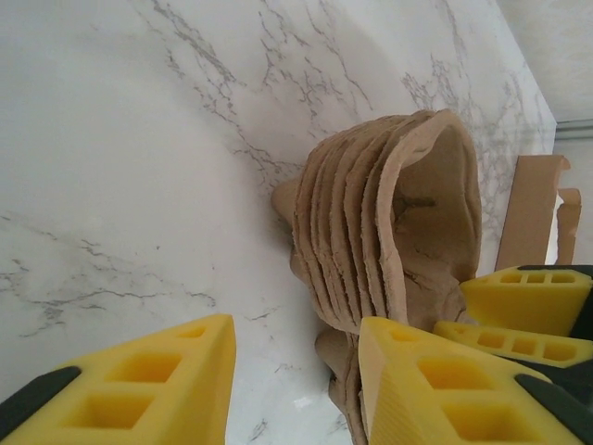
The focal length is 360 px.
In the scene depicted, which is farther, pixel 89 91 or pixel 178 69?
pixel 178 69

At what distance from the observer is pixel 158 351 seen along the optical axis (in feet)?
0.23

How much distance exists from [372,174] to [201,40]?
0.337 feet

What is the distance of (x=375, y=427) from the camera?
78mm

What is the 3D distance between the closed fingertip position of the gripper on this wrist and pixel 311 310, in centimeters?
14.7

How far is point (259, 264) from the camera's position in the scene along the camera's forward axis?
0.20m

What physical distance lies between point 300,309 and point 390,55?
0.20m

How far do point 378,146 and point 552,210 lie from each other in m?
0.46

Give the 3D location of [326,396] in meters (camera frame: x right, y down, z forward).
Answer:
(0.023, 0.126, 0.260)

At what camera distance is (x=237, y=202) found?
18.9 cm

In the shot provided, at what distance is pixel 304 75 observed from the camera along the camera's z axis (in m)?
0.21

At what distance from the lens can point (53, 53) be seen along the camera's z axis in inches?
5.02

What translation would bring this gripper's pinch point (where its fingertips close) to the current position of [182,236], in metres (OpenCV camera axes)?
(-0.054, -0.022, 0.074)

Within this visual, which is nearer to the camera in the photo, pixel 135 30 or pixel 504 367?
pixel 504 367

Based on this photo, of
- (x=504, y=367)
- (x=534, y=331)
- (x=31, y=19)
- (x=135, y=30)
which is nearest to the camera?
(x=504, y=367)

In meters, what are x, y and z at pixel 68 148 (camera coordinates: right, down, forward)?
(-0.084, -0.027, 0.133)

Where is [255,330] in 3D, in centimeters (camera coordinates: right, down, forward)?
(-2.3, 6.2, 20.6)

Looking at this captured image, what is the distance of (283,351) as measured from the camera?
225mm

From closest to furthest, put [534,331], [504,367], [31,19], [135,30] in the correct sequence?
[504,367], [31,19], [135,30], [534,331]

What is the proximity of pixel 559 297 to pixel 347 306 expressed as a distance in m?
0.11

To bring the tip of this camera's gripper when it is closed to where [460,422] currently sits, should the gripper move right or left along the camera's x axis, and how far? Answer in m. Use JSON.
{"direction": "right", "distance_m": 0.026}

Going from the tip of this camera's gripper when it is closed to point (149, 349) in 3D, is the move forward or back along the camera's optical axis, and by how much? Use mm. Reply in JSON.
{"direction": "back", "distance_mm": 24}

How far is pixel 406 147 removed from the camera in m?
0.14

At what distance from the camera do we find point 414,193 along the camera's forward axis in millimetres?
205

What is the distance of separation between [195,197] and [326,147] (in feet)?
0.22

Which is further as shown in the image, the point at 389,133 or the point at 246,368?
the point at 246,368

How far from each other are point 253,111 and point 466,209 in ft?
0.42
